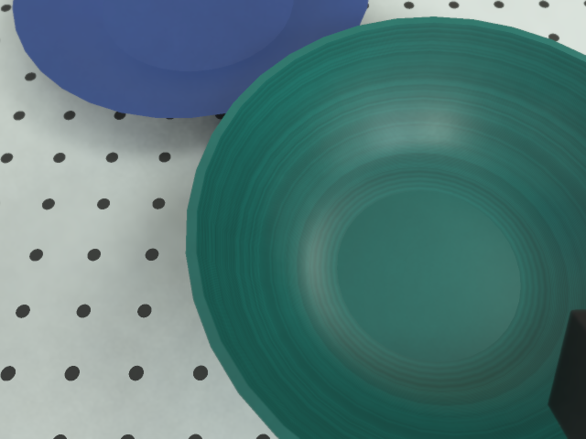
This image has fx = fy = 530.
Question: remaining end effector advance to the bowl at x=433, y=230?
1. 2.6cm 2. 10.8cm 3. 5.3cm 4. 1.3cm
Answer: 2

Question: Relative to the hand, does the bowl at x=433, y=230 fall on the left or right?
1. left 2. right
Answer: 2

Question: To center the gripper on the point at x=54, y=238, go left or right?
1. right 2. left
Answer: 2

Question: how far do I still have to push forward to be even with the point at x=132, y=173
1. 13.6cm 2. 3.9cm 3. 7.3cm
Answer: 1

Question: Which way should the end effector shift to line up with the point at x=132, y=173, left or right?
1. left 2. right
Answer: 1

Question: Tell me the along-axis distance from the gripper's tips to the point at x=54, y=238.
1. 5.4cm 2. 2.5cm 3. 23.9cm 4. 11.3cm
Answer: 4

